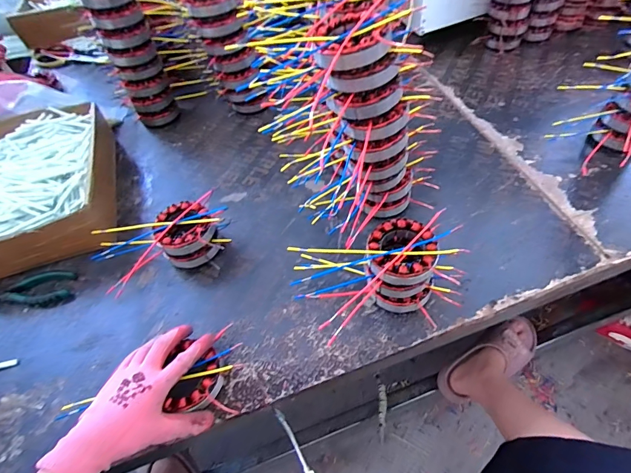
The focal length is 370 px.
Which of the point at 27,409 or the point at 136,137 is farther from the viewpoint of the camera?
the point at 136,137

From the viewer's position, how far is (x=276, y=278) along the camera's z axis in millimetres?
556

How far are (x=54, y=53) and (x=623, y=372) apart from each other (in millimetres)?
1699

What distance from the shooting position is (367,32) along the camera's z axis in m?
0.390

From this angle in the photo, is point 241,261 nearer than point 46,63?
Yes

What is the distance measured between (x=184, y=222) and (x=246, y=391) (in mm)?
253

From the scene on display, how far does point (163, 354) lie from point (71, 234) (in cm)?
28.6

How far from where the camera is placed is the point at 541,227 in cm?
54.8

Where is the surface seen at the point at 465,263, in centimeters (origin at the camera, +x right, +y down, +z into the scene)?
(21.9, 3.9, 53.3)

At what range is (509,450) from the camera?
0.548 meters

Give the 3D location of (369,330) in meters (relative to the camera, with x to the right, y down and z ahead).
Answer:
(0.073, 0.125, 0.491)

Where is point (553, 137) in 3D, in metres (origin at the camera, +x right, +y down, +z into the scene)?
(0.412, -0.172, 0.624)

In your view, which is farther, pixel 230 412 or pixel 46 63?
pixel 46 63

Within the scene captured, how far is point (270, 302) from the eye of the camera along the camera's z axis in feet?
1.754

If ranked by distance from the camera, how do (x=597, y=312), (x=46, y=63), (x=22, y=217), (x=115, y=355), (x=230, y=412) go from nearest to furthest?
(x=230, y=412)
(x=115, y=355)
(x=22, y=217)
(x=597, y=312)
(x=46, y=63)

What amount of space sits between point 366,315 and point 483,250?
0.203 m

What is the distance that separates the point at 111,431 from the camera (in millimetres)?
377

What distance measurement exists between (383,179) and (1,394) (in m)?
0.576

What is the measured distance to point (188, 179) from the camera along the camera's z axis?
2.366 ft

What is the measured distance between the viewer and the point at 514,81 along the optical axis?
2.567 ft

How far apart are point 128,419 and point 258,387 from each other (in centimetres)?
14.2

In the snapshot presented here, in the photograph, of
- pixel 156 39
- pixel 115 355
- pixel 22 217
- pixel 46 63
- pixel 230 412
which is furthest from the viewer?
pixel 46 63

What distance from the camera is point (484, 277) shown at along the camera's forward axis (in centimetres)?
51.5
